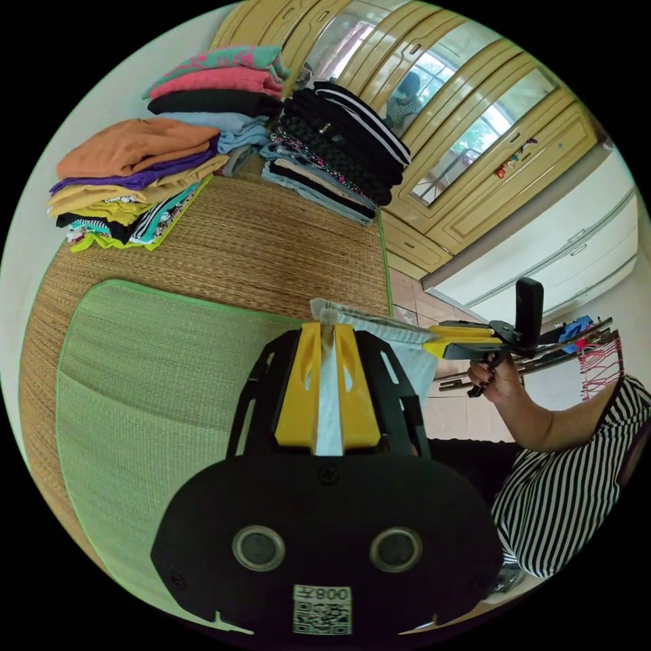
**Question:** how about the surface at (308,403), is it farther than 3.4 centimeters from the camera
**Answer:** yes

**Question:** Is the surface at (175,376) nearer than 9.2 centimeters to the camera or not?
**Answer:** no

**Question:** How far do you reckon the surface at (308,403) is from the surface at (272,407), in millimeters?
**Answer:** It comes to 14 millimeters.

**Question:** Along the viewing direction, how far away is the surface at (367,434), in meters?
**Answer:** Looks like 0.063 meters.

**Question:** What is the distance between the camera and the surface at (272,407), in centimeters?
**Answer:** Estimated at 7.1 centimeters.

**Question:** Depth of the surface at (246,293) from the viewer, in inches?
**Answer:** It's 10.2 inches away.

